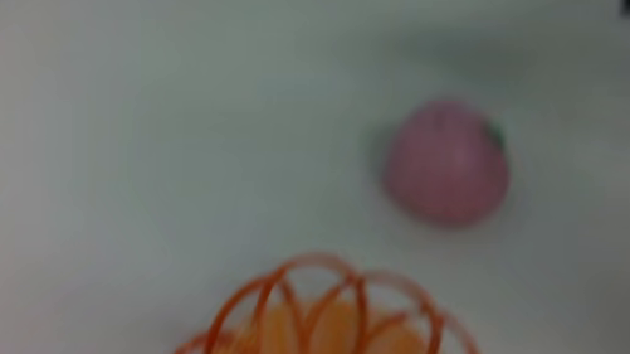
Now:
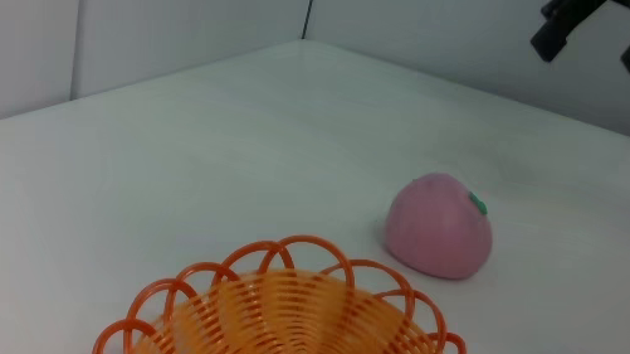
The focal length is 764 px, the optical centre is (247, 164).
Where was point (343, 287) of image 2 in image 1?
[354, 312]
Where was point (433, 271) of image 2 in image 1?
[443, 219]
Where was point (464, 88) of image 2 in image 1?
out of view
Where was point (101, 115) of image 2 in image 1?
[21, 20]
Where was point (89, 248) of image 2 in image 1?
[43, 265]
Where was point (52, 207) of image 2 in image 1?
out of view
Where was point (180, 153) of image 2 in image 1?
[128, 69]
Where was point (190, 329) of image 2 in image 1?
out of view
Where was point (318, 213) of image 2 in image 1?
[303, 141]
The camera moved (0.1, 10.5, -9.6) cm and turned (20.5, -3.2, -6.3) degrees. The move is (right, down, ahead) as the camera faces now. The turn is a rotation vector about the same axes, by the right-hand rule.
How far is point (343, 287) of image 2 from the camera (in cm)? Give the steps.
Match in image 1: (354, 312)
Lens distortion: small
Corrected for the turn = (354, 312) rotated by (-20.5, 3.2, 6.3) degrees = (382, 651)
Parallax in y = 651 − 287 = 364 px
Pixels from centre = 651 − 164 = 487 px
Depth = (focal length × move down − pixels from centre × move ahead) / parallax = (764 × 10.5 − 487 × (-9.6)) / 364 = (8022 − (-4675.2)) / 364 = 12697.2 / 364 = 34.9 cm
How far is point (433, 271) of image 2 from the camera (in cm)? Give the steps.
Match in image 1: (443, 219)
Lens distortion: small
Corrected for the turn = (443, 219) rotated by (-20.5, 3.2, 6.3) degrees = (488, 545)
Parallax in y = 545 − 271 = 274 px
Pixels from centre = 545 − 164 = 381 px
Depth = (focal length × move down − pixels from centre × move ahead) / parallax = (764 × 10.5 − 381 × (-9.6)) / 274 = (8022 − (-3657.6)) / 274 = 11679.6 / 274 = 42.6 cm
